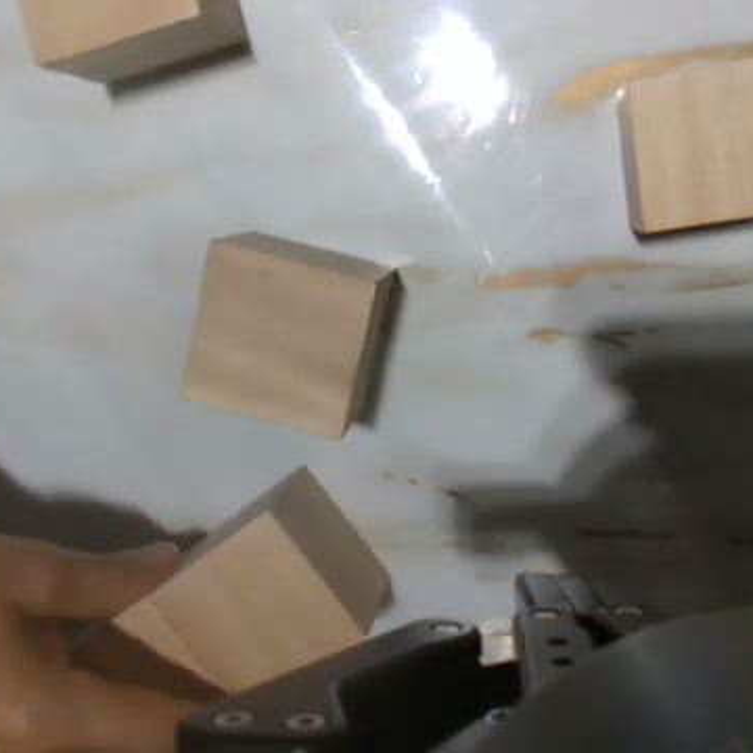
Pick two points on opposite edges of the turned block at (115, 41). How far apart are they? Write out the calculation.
Real size ≈ 8.1 cm
Edge pixels: (32, 41), (245, 41)
Size in the image = 245 − 32 = 213 px
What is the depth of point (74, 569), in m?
0.32
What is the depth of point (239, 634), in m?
0.35
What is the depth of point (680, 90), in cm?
30.8
